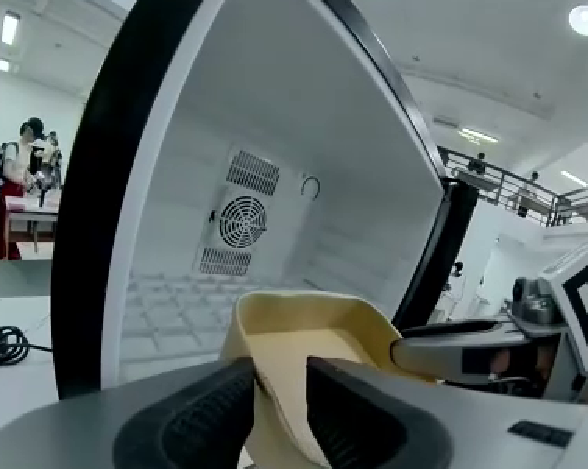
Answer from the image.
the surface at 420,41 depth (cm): 359.4
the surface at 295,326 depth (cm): 17.1
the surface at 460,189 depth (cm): 32.9
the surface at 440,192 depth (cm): 32.8
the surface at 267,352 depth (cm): 14.8
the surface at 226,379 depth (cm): 8.3
